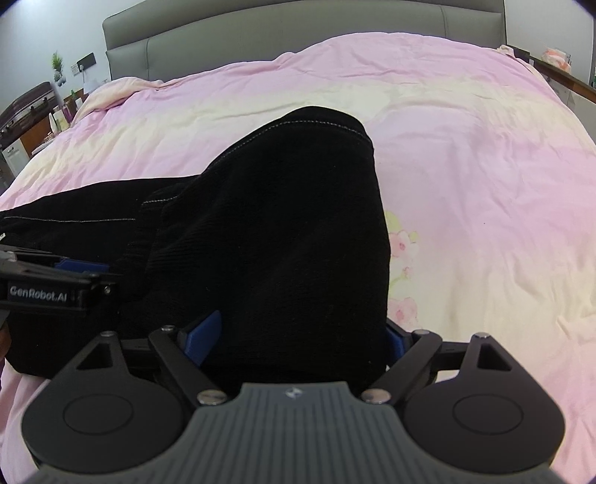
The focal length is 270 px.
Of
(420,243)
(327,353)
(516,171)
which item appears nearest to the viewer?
(327,353)

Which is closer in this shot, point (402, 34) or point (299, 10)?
point (402, 34)

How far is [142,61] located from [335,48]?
38.61 inches

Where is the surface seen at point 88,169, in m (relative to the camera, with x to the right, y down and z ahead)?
(-0.423, -0.161, 0.435)

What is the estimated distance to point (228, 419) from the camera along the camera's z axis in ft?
0.153

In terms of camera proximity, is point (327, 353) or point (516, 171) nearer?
point (327, 353)

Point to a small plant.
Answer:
[56,63]

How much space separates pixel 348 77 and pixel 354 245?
0.579m

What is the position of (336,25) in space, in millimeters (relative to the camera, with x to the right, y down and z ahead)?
(156, -840, 787)

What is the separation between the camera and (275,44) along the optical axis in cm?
86.1

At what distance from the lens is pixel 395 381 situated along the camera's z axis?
0.062 metres

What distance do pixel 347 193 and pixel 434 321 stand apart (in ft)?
0.367

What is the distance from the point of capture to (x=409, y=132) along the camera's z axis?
12.29 inches

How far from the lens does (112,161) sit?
43.9cm

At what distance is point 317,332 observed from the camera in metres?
0.108

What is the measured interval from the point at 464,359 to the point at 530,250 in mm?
231

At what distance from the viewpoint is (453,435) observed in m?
0.039

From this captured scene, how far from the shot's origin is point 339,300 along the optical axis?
0.113 m

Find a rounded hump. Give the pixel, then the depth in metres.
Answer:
(298,178), 0.146 metres
